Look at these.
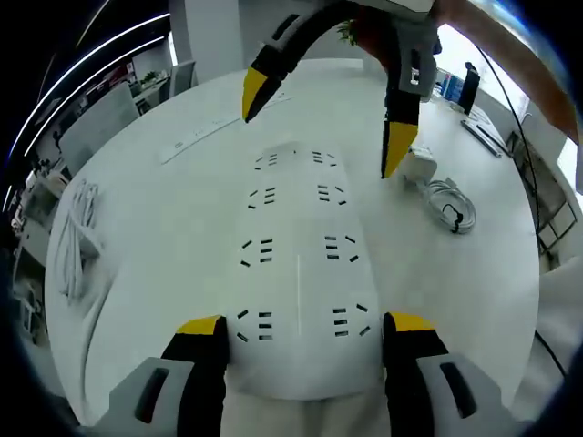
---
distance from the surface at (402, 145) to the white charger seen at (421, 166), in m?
0.085 meters
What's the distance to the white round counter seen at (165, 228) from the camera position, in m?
0.164 meters
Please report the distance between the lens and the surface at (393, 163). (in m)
0.122 meters
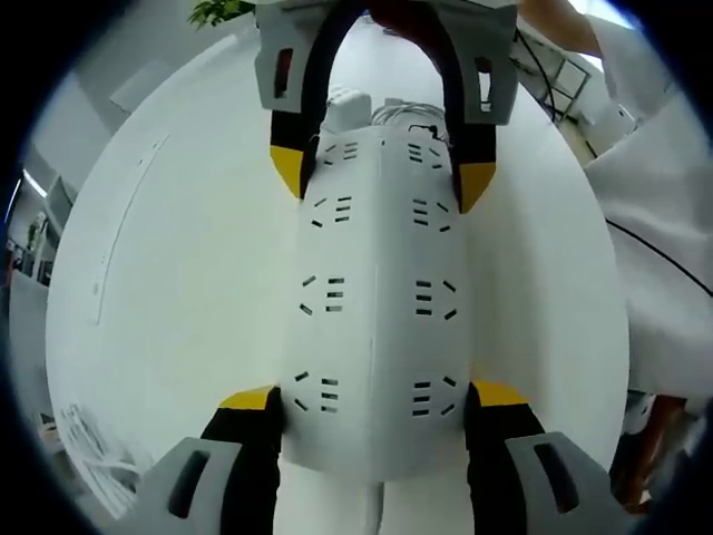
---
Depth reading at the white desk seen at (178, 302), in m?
0.136 meters
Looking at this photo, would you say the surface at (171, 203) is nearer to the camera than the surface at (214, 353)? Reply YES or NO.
NO
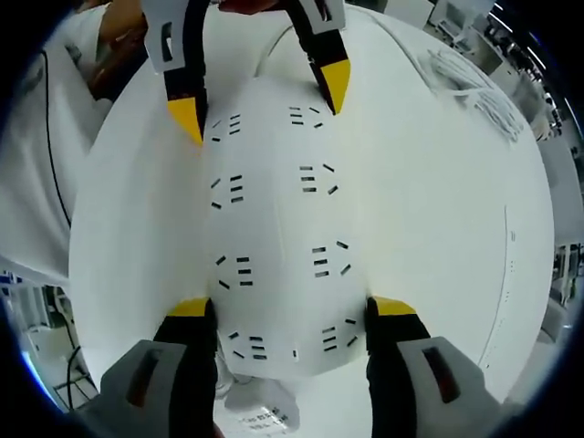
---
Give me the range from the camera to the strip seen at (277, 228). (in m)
0.099 meters
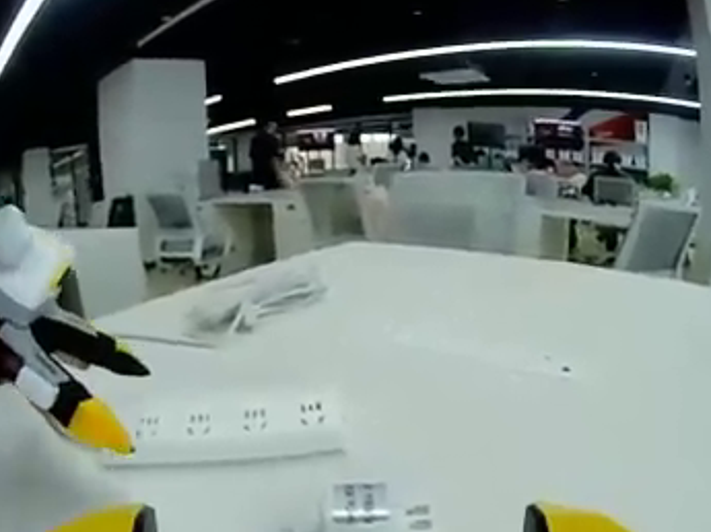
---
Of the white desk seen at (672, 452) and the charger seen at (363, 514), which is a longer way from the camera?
the white desk
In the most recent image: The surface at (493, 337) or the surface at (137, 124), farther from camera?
the surface at (137, 124)
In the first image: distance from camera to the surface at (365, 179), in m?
0.192 meters
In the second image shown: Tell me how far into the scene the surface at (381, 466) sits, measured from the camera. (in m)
0.075 meters
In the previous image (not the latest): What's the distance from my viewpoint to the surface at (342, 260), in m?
0.100 meters
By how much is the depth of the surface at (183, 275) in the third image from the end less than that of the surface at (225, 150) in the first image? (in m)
0.091 meters
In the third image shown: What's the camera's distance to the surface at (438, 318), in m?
0.116 meters
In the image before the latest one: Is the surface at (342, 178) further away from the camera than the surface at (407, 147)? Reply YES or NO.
NO
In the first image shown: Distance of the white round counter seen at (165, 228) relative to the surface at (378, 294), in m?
0.205 meters
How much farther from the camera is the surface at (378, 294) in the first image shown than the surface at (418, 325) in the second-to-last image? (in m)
0.063 meters
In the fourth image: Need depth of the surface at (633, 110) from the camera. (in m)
4.177 meters
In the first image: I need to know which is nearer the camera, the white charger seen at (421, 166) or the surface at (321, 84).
the white charger seen at (421, 166)
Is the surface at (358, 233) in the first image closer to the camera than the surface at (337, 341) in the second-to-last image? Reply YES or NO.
NO
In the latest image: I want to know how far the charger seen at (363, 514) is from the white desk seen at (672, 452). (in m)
0.269 meters
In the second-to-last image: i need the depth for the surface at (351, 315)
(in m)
0.095 meters
